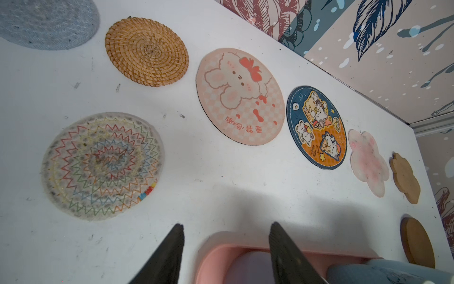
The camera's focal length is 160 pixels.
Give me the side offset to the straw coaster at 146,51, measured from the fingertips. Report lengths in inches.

left by 4.4 inches

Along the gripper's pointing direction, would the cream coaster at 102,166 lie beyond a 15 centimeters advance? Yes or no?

no

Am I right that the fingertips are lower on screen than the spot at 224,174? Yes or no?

yes

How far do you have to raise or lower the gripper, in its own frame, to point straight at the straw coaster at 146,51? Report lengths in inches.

up by 3.5 inches

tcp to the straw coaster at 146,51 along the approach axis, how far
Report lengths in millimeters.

192 millimeters

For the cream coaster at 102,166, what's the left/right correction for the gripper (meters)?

left by 0.131 meters

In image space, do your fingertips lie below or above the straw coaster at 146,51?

below

